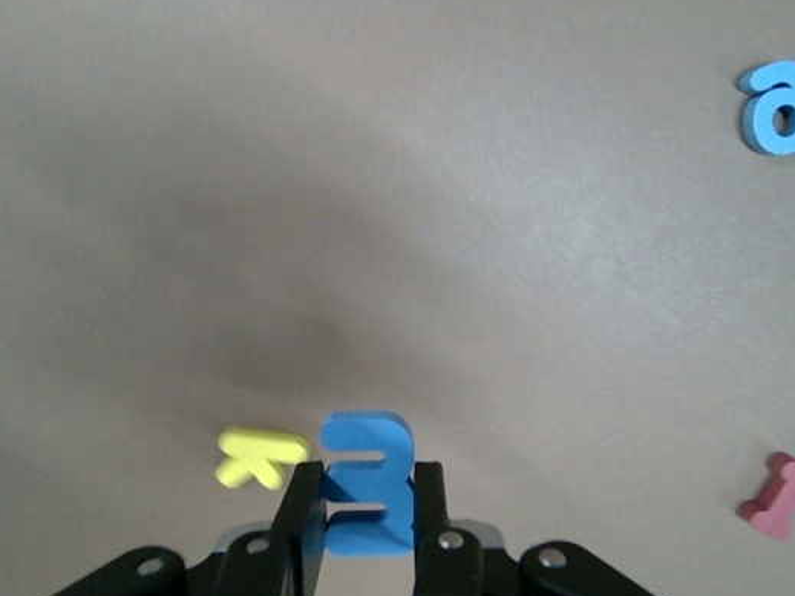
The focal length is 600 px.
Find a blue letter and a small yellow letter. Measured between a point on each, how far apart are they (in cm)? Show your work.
Blue letter: at (366, 481), depth ≈ 14.6 cm
Small yellow letter: at (262, 455), depth ≈ 22.8 cm
Difference in the image plane ≈ 4.9 cm
Depth difference = 22.8 − 14.6 = 8.2 cm
Total distance = √(difference in the image plane² + depth difference²) = √(4.9² + 8.2²) = 9.6 cm
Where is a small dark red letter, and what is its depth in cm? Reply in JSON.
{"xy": [783, 495], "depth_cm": 22.8}
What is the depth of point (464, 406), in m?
0.231
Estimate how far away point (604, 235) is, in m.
0.221
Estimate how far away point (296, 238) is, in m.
0.224
